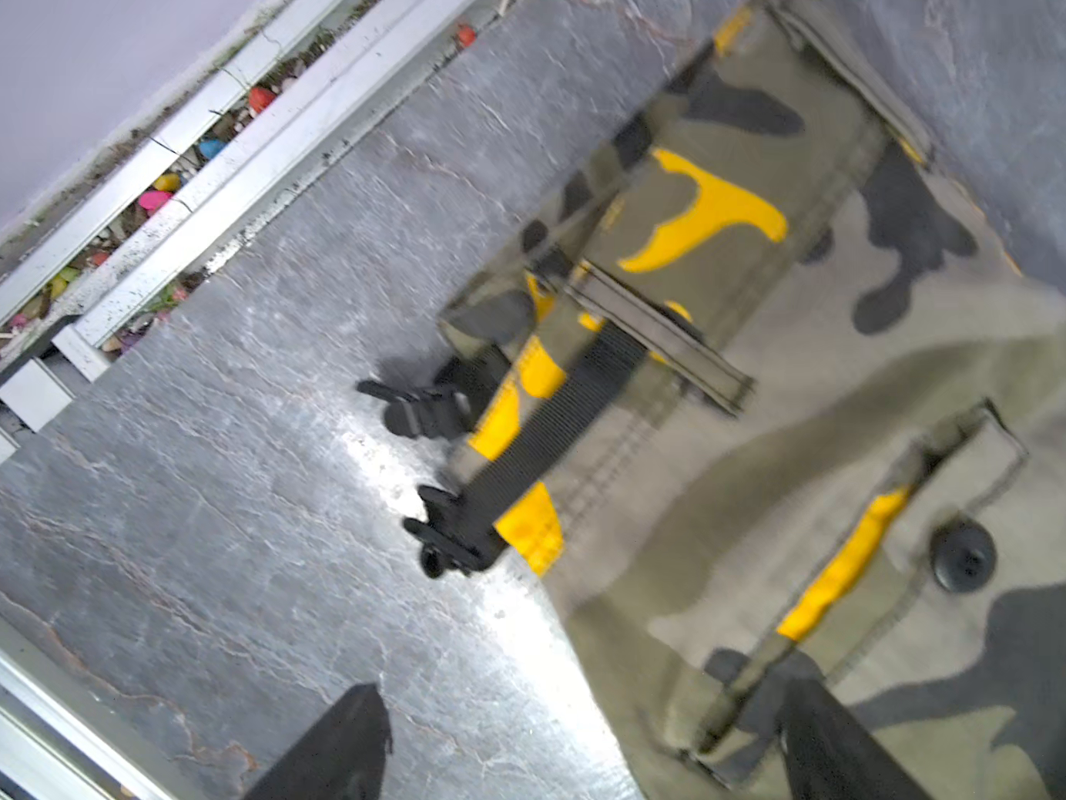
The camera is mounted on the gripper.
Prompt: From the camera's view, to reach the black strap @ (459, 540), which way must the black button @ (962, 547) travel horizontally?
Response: left

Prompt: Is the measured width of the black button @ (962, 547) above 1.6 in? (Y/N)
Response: N

